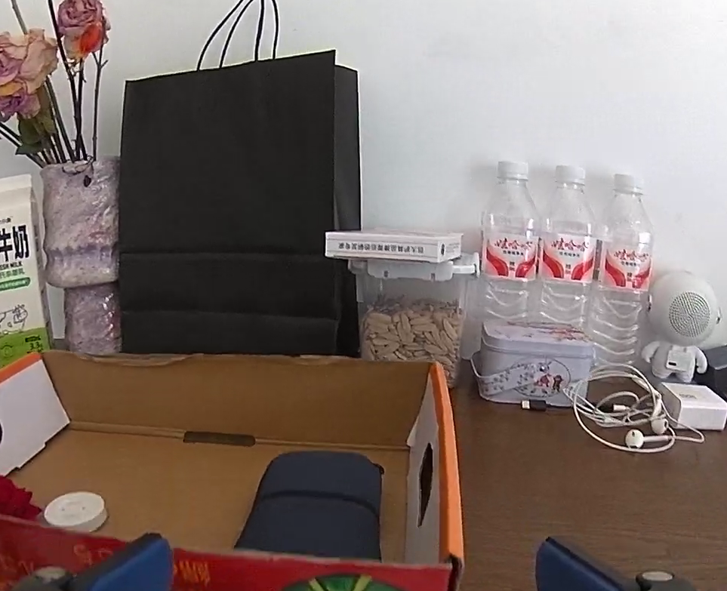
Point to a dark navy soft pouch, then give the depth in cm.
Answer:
[314,505], 27.1 cm

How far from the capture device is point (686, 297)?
1.715 feet

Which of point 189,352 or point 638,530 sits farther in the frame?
point 189,352

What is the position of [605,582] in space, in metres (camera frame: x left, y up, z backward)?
(-0.047, -0.053, -0.090)

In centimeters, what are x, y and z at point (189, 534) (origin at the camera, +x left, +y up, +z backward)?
(10.3, -13.7, -29.6)

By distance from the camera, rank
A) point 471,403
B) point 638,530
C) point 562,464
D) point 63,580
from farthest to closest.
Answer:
point 471,403
point 562,464
point 638,530
point 63,580

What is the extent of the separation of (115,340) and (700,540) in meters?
0.63

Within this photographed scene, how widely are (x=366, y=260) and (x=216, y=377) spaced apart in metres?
0.19

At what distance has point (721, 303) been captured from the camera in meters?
0.57

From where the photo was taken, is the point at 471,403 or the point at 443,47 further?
the point at 443,47

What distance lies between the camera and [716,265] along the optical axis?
1.865ft

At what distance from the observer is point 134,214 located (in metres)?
0.58

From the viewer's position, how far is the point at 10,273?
0.56 m

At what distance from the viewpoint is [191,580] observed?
0.588 ft

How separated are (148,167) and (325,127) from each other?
0.20m

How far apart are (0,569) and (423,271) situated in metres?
0.40

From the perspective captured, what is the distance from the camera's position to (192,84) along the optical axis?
1.819 feet

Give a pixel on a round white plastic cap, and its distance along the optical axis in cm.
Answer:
(76,512), 29.0 cm

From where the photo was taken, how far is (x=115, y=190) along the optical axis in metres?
0.60
